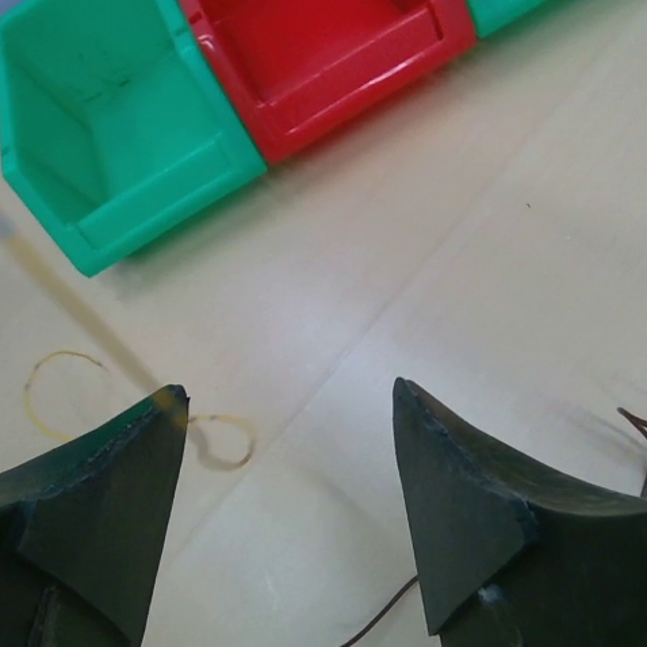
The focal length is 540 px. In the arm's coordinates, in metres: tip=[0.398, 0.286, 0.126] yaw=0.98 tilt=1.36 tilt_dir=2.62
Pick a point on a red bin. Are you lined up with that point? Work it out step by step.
Red bin: pixel (339, 71)
Spot straight below the gripper: (373, 465)
Gap right in the picture ~ 0.010 m (measured parallel to the ground, though from here the point appears left of the landing spot)
Gap up in the picture ~ 0.179 m
Picture right, in the arm's axes = (cos(yaw), sin(yaw)) = (cos(0.98), sin(0.98)) = (0.557, 0.830)
Picture up, in the arm's axes = (-sin(yaw), cos(yaw)) = (-0.830, 0.557)
Move = gap right * picture right + gap up * picture up = 0.010 * (0.557, 0.830) + 0.179 * (-0.830, 0.557) = (-0.143, 0.108) m
Target = tip + move = (0.398, 0.286) + (-0.143, 0.108) = (0.255, 0.394) m
Length of the move = sqrt((-0.143)**2 + 0.108**2) = 0.179 m
Lined up (within 0.02 m)? 0.179 >= 0.02, so no
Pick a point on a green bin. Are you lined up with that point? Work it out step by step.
Green bin: pixel (125, 138)
Spot straight below the gripper: (373, 465)
Gap right in the picture ~ -0.154 m
Gap up in the picture ~ 0.233 m
Picture right, in the arm's axes = (cos(yaw), sin(yaw)) = (cos(0.98), sin(0.98)) = (0.557, 0.830)
Picture up, in the arm's axes = (-sin(yaw), cos(yaw)) = (-0.830, 0.557)
Move = gap right * picture right + gap up * picture up = -0.154 * (0.557, 0.830) + 0.233 * (-0.830, 0.557) = (-0.279, 0.002) m
Target = tip + move = (0.398, 0.286) + (-0.279, 0.002) = (0.119, 0.288) m
Length of the move = sqrt((-0.279)**2 + 0.002**2) = 0.279 m
Lined up (within 0.02 m)? 0.279 >= 0.02, so no
